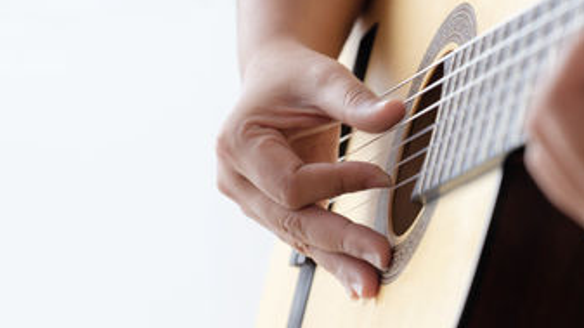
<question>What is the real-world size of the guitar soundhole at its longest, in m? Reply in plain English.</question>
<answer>Measured end to end, the guitar soundhole is approximately 0.098 m.</answer>
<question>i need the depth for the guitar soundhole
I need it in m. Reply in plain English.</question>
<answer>The distance between the lens and the guitar soundhole is 0.780 m.</answer>
